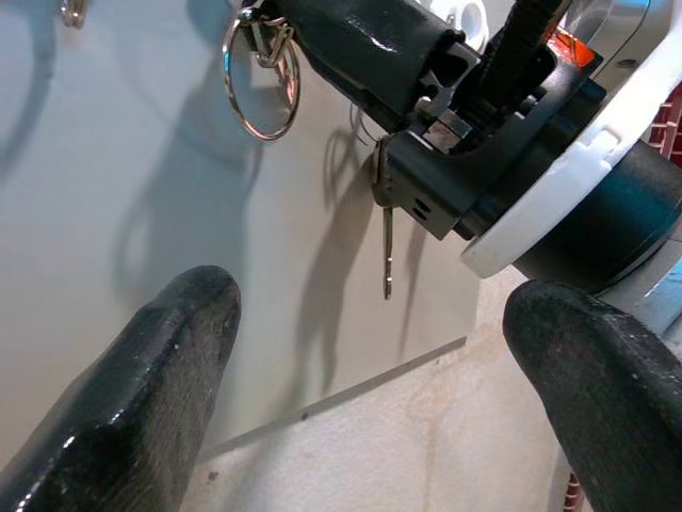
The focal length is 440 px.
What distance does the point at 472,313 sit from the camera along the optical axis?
0.34m

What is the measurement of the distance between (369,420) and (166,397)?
0.23m

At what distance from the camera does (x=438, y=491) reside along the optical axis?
37.1cm

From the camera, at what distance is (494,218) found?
0.340ft

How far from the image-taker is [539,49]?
100 mm

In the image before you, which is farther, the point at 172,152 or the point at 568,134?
the point at 172,152

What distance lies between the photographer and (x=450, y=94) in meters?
0.11

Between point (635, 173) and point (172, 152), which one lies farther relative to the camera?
point (172, 152)

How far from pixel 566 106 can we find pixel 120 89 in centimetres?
12.4

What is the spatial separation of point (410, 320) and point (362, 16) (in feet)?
0.65

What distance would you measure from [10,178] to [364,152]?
0.14 m

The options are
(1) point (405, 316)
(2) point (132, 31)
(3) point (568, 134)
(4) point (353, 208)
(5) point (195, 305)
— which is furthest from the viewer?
(1) point (405, 316)

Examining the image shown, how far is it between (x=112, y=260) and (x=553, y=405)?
132 millimetres

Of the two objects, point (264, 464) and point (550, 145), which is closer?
point (550, 145)

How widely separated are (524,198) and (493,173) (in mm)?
10

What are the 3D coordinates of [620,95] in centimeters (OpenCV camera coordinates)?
(5.5, -3.3, 8.8)

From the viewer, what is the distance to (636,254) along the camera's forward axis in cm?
9.8

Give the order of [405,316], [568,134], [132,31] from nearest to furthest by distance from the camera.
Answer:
[568,134], [132,31], [405,316]

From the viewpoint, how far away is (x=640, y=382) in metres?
0.06

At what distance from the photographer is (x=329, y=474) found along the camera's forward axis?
0.26 metres

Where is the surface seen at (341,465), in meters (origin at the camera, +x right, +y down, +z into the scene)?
(-0.004, 0.129, 0.267)

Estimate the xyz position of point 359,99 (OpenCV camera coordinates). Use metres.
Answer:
(0.004, -0.047, 0.131)

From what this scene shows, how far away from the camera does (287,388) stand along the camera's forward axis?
21.6 cm
